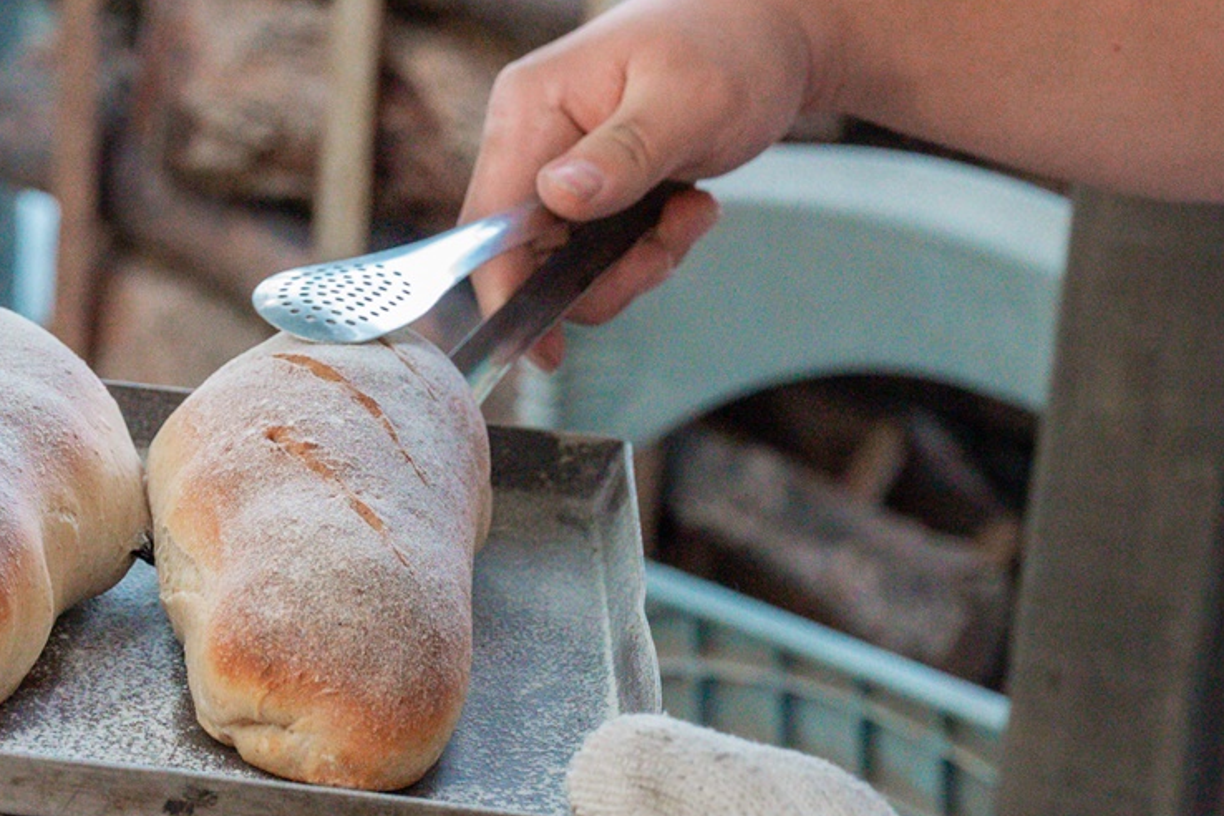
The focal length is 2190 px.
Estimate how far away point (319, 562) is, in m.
1.157
